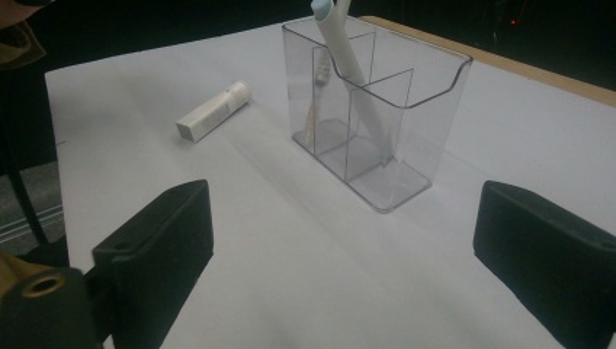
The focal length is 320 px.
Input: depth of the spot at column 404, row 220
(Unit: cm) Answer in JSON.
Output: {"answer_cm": 22.5}
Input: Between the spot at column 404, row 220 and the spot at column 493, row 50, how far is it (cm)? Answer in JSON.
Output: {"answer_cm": 198.9}
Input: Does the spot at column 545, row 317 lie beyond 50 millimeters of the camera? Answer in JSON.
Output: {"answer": true}
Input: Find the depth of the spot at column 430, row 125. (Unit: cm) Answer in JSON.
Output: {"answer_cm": 19.6}
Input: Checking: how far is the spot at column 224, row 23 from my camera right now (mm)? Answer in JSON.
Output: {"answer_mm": 879}
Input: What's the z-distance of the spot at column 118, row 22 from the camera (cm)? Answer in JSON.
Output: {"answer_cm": 79.6}
